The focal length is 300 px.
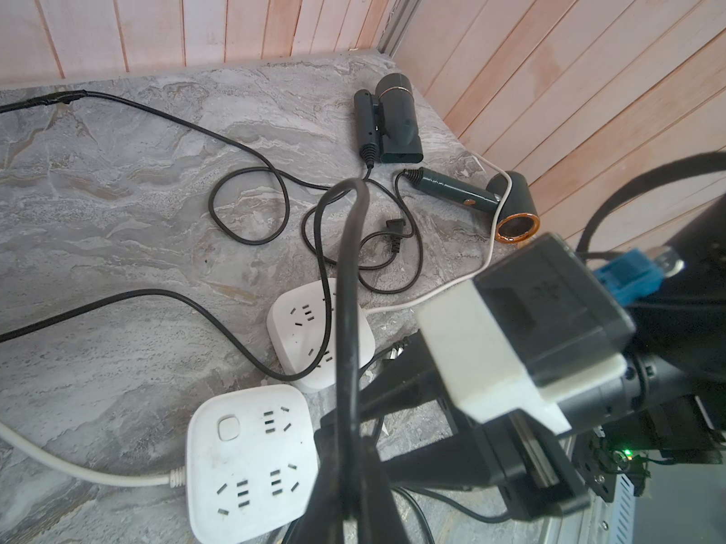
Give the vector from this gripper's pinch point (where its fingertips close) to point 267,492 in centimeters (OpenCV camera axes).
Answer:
(-6.8, 10.3, 12.9)

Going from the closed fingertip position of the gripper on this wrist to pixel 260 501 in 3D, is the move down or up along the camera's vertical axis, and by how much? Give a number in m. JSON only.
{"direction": "down", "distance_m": 0.106}

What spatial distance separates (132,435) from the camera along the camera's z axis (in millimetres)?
223

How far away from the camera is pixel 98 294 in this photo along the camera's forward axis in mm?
250

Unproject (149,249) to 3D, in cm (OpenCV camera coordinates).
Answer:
(-20.5, -2.0, 28.5)

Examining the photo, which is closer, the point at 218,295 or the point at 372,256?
the point at 218,295

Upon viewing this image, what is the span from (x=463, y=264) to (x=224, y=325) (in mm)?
367

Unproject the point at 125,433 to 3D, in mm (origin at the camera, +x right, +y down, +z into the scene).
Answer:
(-180, 115, 222)

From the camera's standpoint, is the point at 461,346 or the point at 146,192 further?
the point at 146,192

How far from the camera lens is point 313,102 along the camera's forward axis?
0.49 meters

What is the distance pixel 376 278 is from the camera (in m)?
0.40

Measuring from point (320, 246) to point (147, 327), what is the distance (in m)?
0.19

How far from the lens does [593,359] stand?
0.262 feet

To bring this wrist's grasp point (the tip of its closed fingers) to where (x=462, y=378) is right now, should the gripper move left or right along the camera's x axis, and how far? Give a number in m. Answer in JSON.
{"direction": "right", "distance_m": 0.031}

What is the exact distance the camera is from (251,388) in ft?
0.82

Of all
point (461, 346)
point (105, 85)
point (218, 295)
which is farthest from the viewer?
point (105, 85)

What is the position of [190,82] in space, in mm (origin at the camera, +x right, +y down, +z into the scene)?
(-226, -232, 394)

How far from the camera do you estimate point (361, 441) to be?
8.7 centimetres

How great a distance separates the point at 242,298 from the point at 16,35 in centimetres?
32.1

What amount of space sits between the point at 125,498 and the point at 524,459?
262 mm

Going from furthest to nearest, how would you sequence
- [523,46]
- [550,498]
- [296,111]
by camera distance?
[523,46]
[296,111]
[550,498]

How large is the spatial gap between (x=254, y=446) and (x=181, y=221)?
22.0 centimetres

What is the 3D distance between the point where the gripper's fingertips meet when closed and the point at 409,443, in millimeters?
268

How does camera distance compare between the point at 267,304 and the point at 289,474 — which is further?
the point at 267,304

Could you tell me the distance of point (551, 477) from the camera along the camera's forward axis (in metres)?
0.13

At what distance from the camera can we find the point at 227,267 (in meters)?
0.31

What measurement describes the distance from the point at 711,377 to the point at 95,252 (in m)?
0.41
